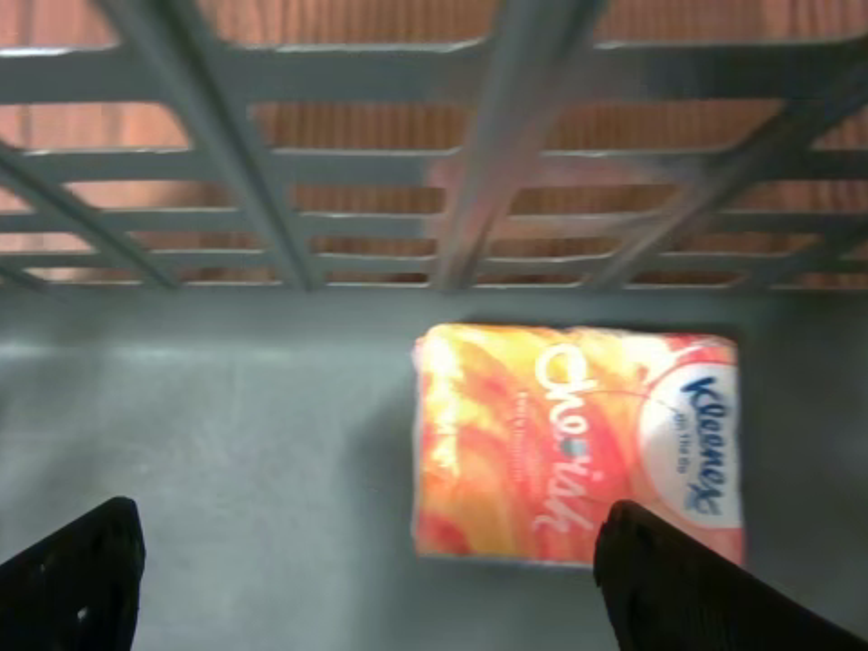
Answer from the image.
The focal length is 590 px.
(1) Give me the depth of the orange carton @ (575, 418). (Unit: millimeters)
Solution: Around 126 mm.
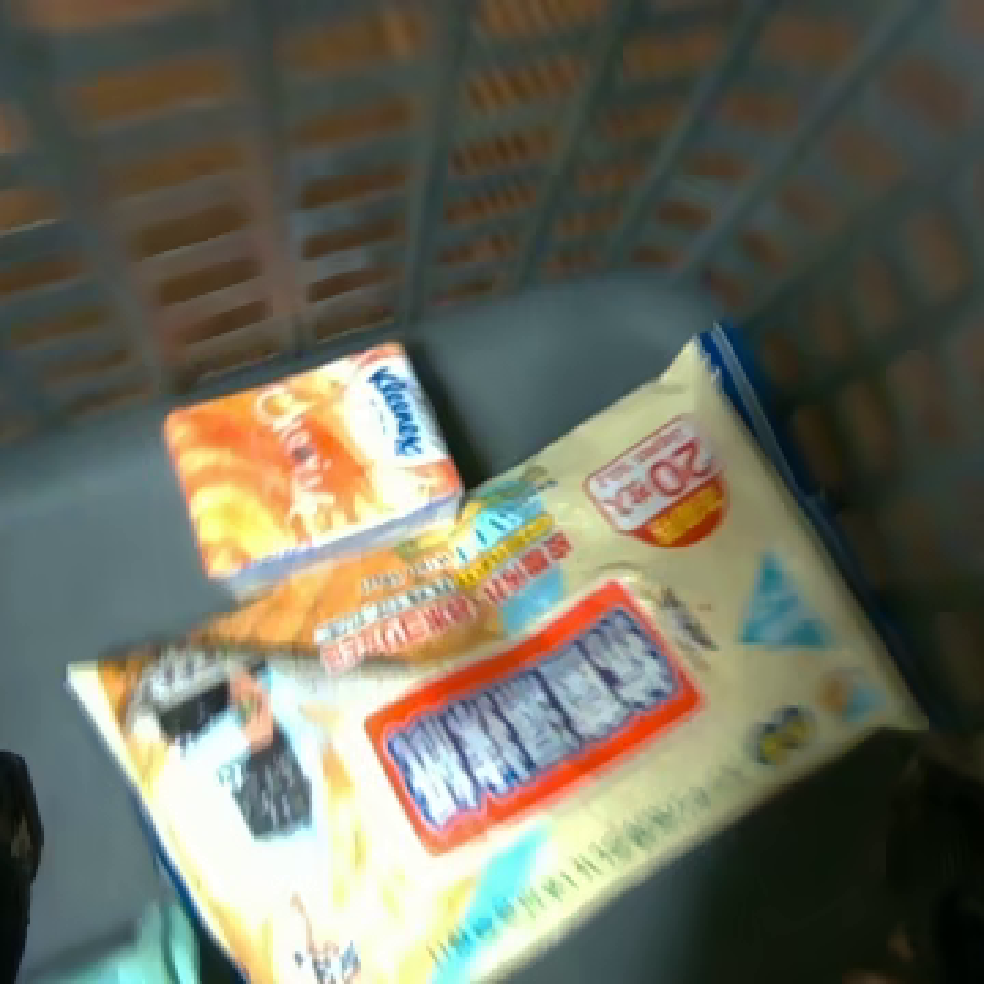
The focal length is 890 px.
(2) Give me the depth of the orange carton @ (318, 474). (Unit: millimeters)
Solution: Around 245 mm.
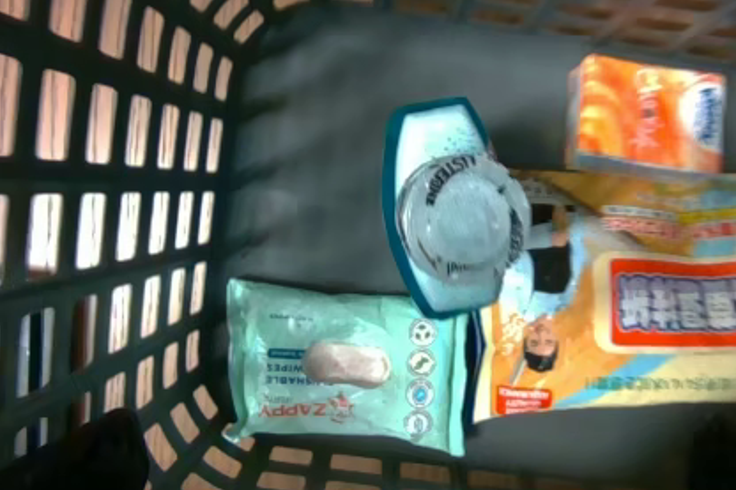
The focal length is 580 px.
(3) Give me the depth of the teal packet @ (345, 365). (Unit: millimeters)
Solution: Around 290 mm.
